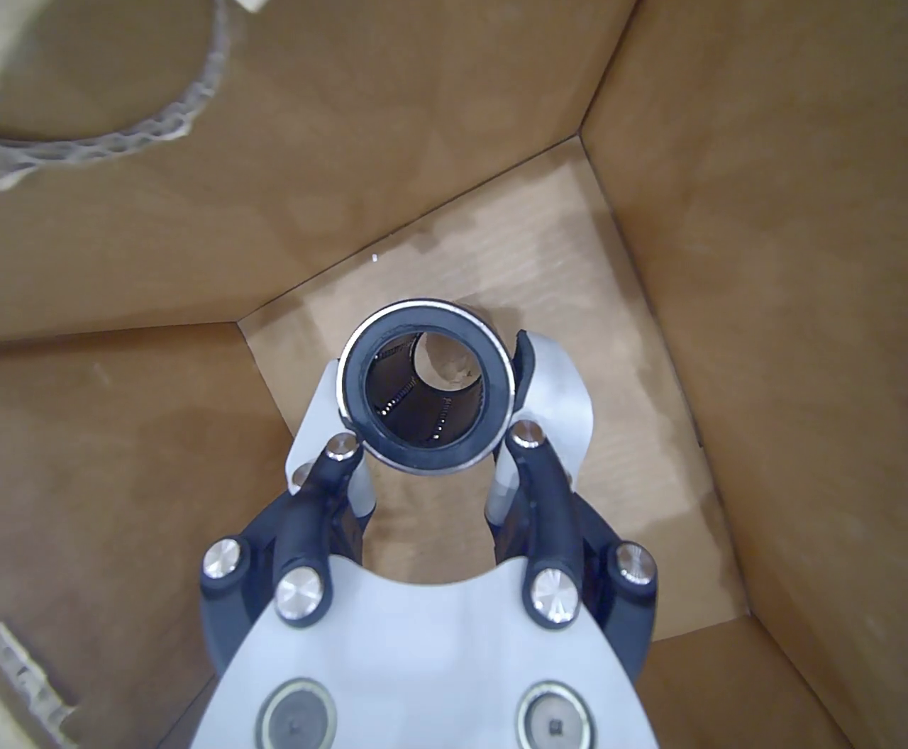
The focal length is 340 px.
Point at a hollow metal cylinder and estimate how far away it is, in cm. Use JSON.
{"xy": [443, 359], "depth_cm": 18.5}
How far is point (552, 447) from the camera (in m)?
0.079
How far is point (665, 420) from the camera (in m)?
0.171
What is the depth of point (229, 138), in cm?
7.1
